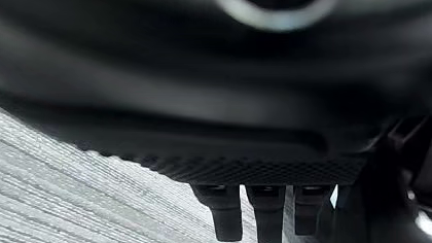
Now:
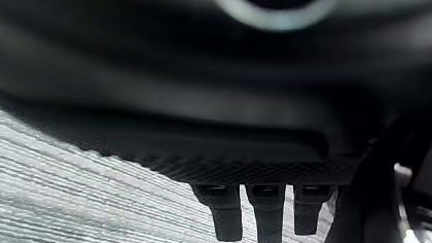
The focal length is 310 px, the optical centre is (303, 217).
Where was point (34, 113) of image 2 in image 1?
on the gripper
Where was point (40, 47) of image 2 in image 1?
on the gripper
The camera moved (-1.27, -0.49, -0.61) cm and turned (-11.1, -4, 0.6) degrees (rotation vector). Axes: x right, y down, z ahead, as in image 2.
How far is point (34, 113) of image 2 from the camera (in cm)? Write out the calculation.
In image 1: it moves with the camera, so can't triangulate
Depth by eye ≈ 5.5 cm
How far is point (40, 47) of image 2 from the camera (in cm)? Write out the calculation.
In image 1: it moves with the camera, so can't triangulate
Depth by eye ≈ 4.6 cm
